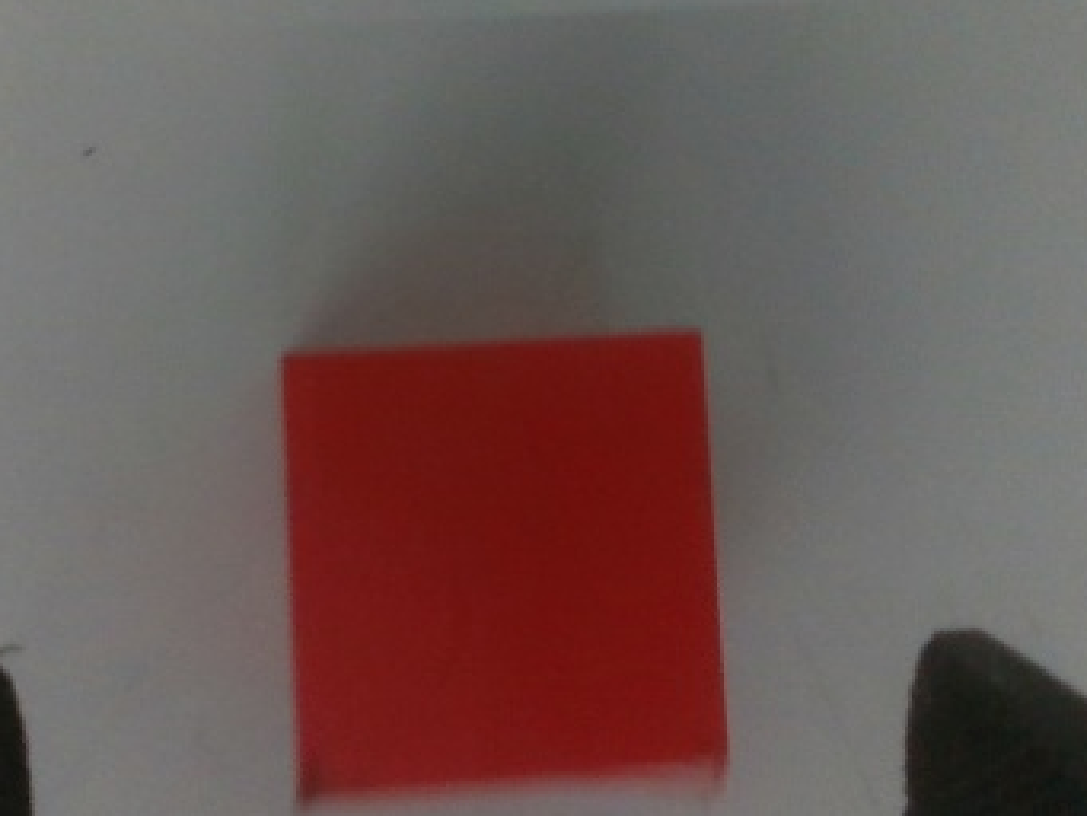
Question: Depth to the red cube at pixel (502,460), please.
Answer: Its depth is about 16.3 centimeters.

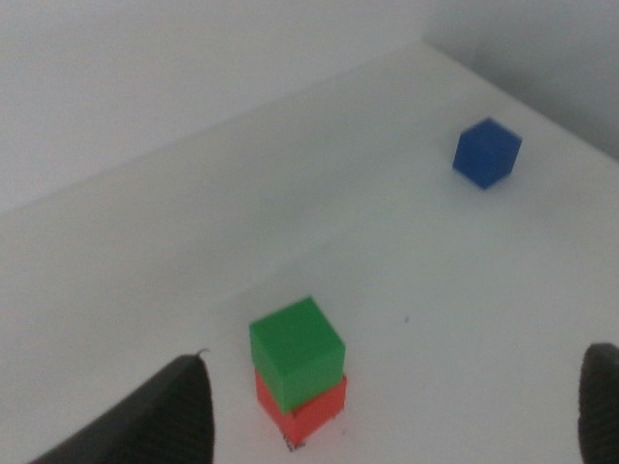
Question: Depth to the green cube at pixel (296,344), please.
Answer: Its depth is about 42.5 centimeters.

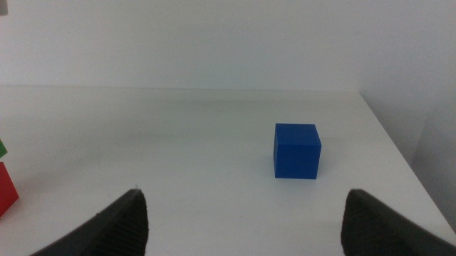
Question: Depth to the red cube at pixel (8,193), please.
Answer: Its depth is about 34.6 centimeters.

